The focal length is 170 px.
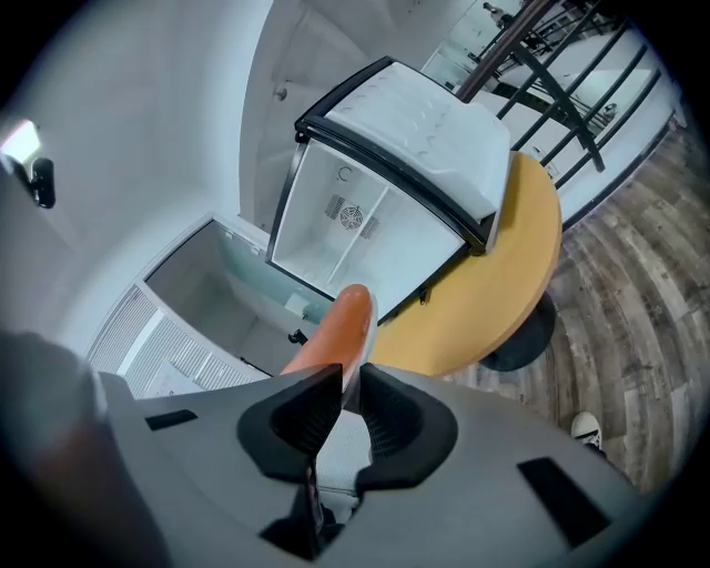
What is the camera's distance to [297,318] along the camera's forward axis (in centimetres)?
227.4

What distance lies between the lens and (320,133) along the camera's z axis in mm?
249

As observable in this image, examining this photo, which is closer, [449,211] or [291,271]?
[449,211]

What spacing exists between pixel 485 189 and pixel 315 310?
1.983 metres

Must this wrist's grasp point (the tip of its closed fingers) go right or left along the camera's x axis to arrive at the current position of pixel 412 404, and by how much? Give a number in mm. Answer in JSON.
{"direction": "right", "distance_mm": 33}

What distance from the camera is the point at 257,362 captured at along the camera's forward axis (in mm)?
2926

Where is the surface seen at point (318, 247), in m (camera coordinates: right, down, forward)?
(-0.143, -0.141, 0.668)

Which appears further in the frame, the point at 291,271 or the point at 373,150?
the point at 291,271

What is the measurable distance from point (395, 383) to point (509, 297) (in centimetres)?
29.4

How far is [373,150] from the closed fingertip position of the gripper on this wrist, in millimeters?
326

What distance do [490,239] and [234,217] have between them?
6.485ft

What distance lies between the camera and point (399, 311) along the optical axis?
0.571 metres

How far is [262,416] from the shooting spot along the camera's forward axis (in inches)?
1.88

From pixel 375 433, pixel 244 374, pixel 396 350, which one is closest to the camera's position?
pixel 375 433

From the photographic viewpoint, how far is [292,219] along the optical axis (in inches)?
18.16

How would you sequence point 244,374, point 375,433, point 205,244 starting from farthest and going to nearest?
point 205,244 > point 244,374 > point 375,433

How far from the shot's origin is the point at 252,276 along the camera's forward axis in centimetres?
185.2

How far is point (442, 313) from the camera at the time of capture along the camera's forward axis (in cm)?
37.9

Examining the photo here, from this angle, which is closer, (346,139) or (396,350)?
(346,139)

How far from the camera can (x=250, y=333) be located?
289.8 centimetres

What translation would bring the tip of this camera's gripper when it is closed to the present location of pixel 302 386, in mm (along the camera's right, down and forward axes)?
(-19, -1, -33)

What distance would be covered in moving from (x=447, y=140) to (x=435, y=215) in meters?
0.185

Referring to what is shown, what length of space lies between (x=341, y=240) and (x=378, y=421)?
2.052 ft

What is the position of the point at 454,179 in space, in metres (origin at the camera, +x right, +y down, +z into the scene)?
(0.183, -0.189, 0.252)

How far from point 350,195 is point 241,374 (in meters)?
1.235

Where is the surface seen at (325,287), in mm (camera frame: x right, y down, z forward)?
(-96, 19, 556)

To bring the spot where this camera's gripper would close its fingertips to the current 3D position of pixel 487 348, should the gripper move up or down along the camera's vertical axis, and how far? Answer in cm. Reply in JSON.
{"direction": "down", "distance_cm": 6.1}
